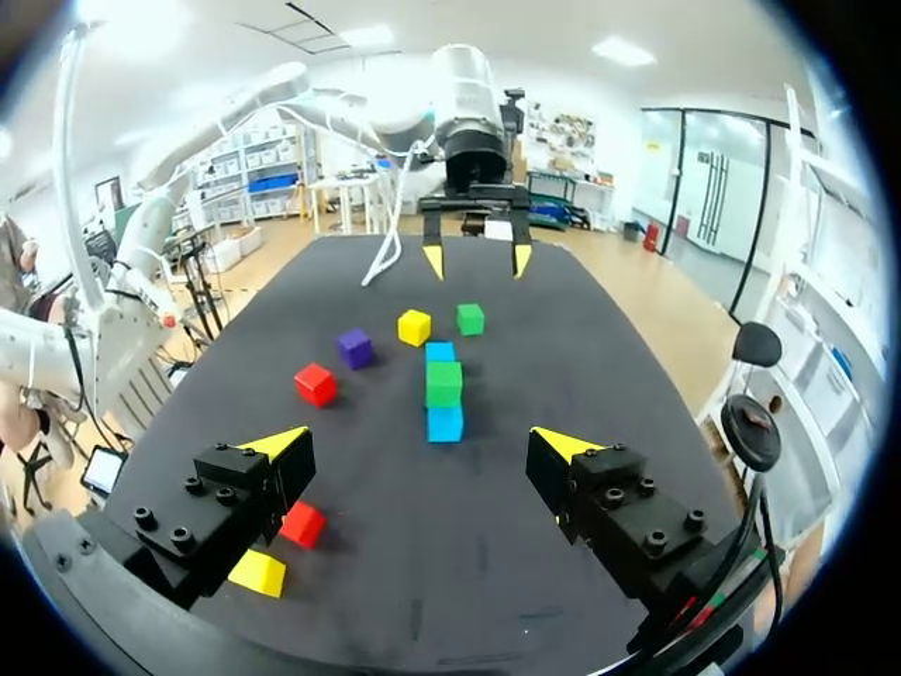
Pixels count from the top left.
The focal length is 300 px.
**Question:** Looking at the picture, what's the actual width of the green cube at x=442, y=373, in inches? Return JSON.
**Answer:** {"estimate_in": 1.2}

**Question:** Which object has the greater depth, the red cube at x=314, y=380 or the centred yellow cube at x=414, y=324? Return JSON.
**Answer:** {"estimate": "centred yellow cube"}

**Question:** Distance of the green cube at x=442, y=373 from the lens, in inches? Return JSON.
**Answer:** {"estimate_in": 10.0}

